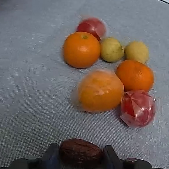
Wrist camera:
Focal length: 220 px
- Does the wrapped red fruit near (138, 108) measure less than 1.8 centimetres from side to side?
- no
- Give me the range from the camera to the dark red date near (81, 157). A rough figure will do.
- 16 centimetres
